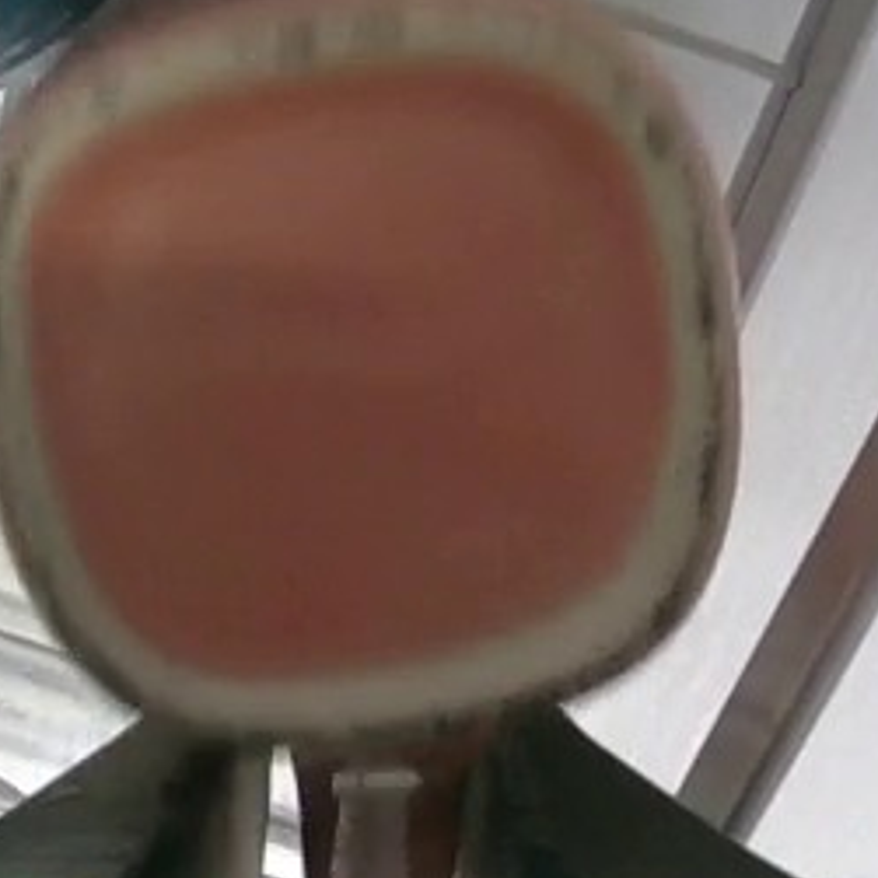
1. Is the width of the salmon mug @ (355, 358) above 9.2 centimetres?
no
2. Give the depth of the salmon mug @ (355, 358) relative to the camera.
9.2 centimetres
